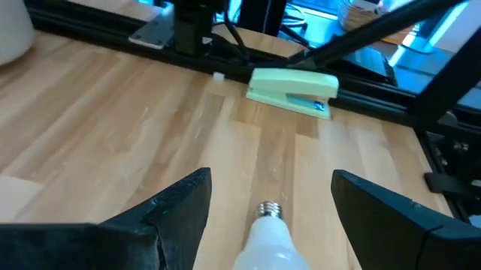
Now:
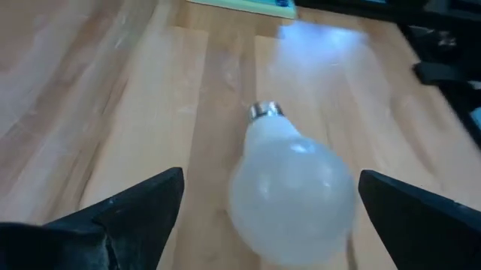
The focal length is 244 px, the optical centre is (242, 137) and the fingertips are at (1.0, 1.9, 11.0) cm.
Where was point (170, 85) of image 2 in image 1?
[232, 174]
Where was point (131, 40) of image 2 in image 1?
[206, 131]
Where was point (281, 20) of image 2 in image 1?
[317, 120]
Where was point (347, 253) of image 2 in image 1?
out of view
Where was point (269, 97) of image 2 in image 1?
[302, 192]
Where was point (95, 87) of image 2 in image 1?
[181, 170]
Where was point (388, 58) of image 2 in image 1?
[403, 164]
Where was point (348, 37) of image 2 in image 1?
[371, 139]
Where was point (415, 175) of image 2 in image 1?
out of view
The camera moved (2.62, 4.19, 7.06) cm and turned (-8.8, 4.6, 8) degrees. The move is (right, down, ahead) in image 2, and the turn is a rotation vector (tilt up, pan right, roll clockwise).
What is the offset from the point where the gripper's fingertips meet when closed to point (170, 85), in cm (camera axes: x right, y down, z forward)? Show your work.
In image 1: (232, 174)
Lens distortion: small
With the camera's turn undone = (232, 174) rotated by (8.8, -4.6, -8) degrees = (215, 139)
Disparity in y = 139 − 85 = 54 px
Pixels from centre = 139 − 137 = 2 px
Depth = (focal length × move down − pixels from centre × move ahead) ÷ disparity = (244 × 4.19 − 2 × 7.06) ÷ 54 = (1022.36 − 14.12) ÷ 54 = 1008.24 ÷ 54 = 18.7 cm
Right of the camera = (x − centre x) × depth ÷ focal length = (170 − 242) × 18.7 ÷ 244 = -5.5 cm
Down from the camera = (y − centre y) × depth ÷ focal length = (85 − 137) × 18.7 ÷ 244 = -4.0 cm
From the fingertips = (right, down, depth) − fingertips = (-5.5, -4.0, 18.7) − (1.0, 1.9, 11.0) = (-6.5, -5.9, 7.7) cm
Between the fingers? no
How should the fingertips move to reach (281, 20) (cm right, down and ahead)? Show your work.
In image 1: (317, 120)
Lens distortion: small
With the camera's turn undone = (317, 120) rotated by (8.8, -4.6, -8) degrees = (292, 73)
Disparity in y = 73 − 20 = 53 px
Pixels from centre = 73 − 137 = -64 px
Depth = (focal length × move down − pixels from centre × move ahead) ÷ disparity = (244 × 4.19 − (-64) × 7.06) ÷ 53 = (1022.36 − (-451.84)) ÷ 53 = 1474.2 ÷ 53 = 27.8 cm
Right of the camera = (x − centre x) × depth ÷ focal length = (281 − 242) × 27.8 ÷ 244 = 4.4 cm
Down from the camera = (y − centre y) × depth ÷ focal length = (20 − 137) × 27.8 ÷ 244 = -13.3 cm
From the fingertips = (right, down, depth) − fingertips = (4.4, -13.3, 27.8) − (1.0, 1.9, 11.0) = (3.4, -15.2, 16.8) cm
Between the fingers? no
